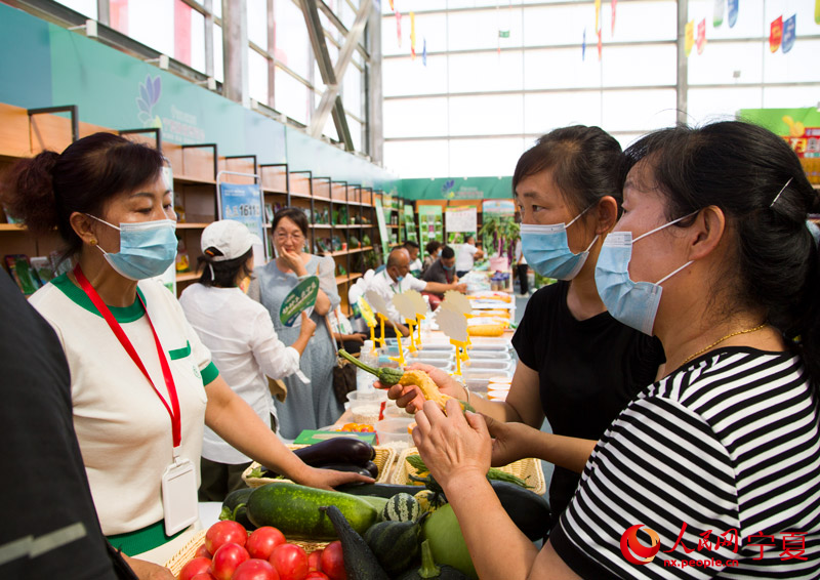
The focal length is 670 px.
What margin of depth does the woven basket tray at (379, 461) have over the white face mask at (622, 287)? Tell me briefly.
51.7 cm farther.
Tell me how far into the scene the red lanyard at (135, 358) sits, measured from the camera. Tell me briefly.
104.4 cm from the camera.
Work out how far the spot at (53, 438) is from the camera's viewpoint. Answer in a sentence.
I'd estimate 47.3 cm.
